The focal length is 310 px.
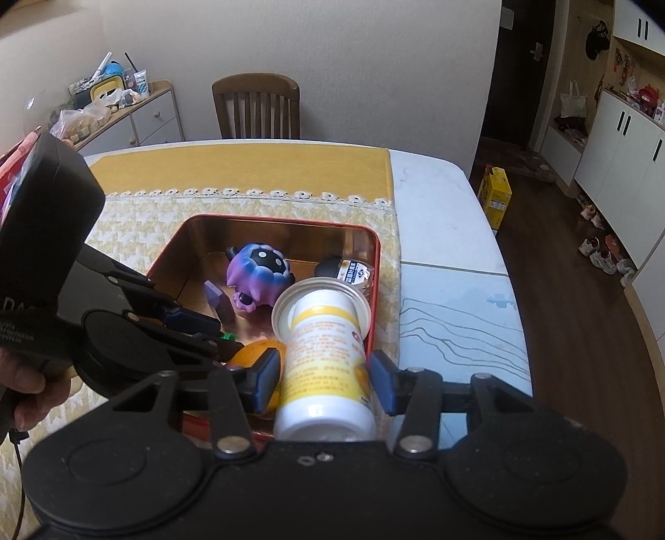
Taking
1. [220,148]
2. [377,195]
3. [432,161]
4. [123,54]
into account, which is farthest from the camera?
[123,54]

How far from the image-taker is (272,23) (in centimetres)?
81.1

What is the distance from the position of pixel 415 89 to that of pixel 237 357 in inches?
45.33

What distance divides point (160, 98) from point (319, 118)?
26.27 inches

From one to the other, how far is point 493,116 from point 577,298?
6.077 feet

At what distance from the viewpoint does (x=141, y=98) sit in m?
0.873

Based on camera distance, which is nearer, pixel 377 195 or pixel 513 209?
pixel 377 195

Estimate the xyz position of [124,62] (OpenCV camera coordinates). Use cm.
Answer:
(-86.6, -95.2, 85.8)

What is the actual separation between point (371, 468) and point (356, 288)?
0.216 meters

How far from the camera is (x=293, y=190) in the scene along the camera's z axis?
0.405 meters

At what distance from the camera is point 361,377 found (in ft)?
0.445

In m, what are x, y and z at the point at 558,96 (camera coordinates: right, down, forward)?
(2.007, -1.613, 1.715)

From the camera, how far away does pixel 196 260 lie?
0.983ft

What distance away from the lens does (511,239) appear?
4.811ft

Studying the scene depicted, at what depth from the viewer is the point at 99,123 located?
0.703m

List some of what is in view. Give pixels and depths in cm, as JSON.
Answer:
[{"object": "bottle", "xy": [328, 357], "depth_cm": 14.0}]

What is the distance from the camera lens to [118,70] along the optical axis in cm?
83.7

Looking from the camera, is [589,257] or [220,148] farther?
[589,257]
